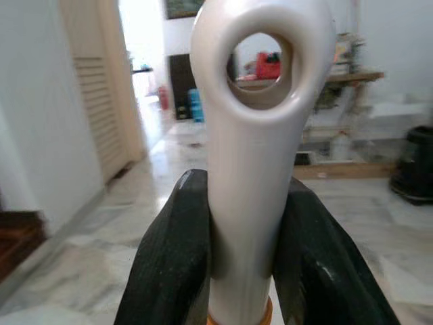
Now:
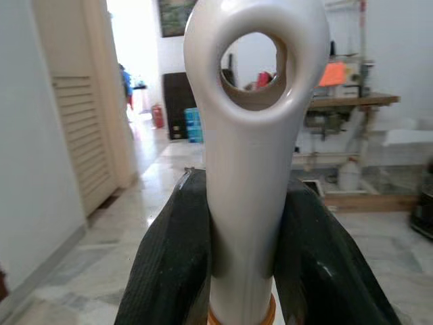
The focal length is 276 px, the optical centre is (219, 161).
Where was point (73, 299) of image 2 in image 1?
[100, 244]
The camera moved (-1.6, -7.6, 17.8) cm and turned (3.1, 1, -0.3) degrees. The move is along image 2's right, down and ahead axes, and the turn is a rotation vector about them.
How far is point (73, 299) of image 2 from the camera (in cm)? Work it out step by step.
Match in image 1: (100, 244)
Lens distortion: small
Without the rotation = (100, 244) rotated by (-3.1, -1, 0.3) degrees = (92, 261)
Parallax in y = 261 - 299 = -38 px
Pixels from centre = 261 - 161 = 100 px
Depth = (focal length · move down - pixels from centre · move ahead) / parallax = (276 · (-7.6) - 100 · 17.8) / (-38) = (-2097.6 - 1780) / (-38) = -3877.6 / (-38) = 102.0 cm
